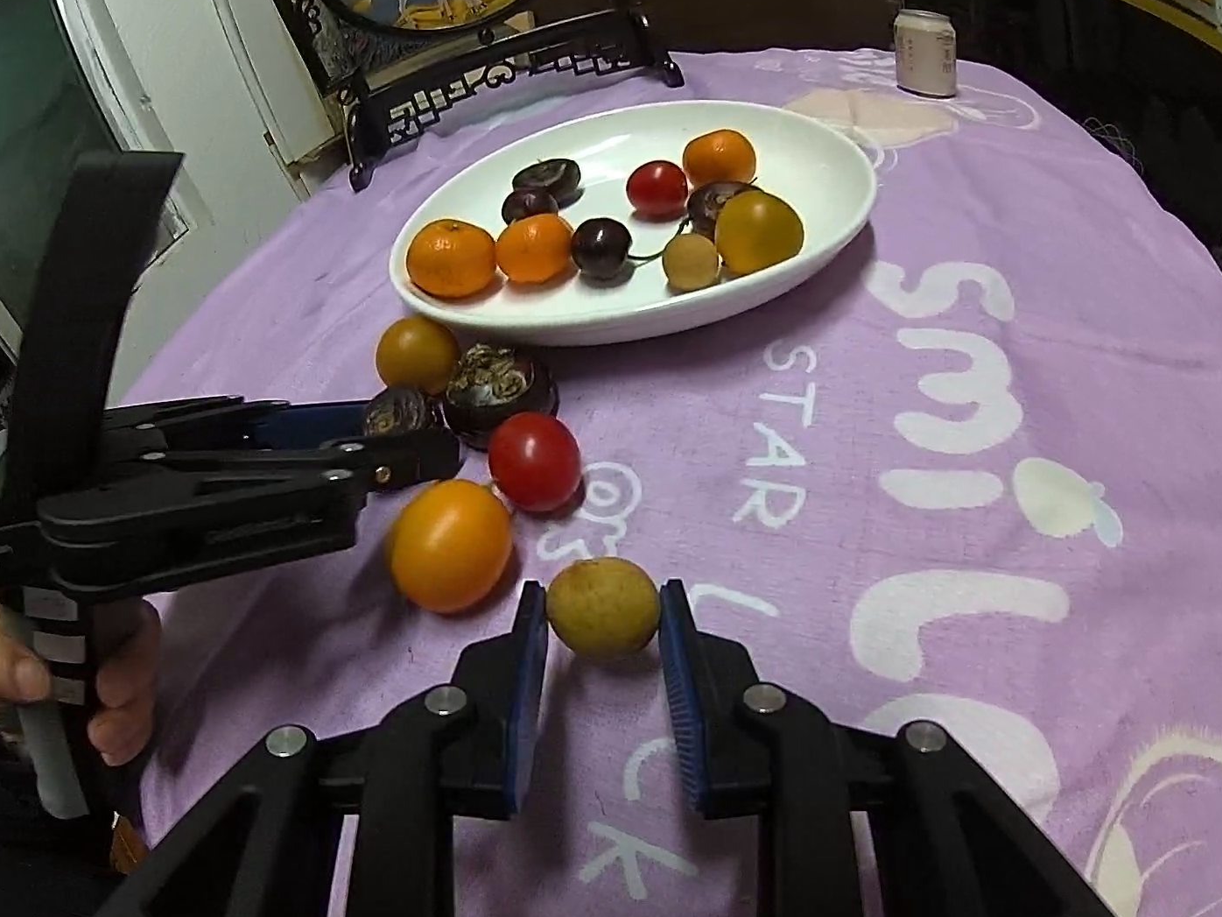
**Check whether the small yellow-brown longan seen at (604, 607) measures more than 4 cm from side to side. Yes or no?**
no

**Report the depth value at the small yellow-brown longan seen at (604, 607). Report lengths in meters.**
0.106 m

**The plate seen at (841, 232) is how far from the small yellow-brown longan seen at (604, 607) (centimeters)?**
16.3 cm

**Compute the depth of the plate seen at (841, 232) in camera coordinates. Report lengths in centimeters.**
17.8 cm

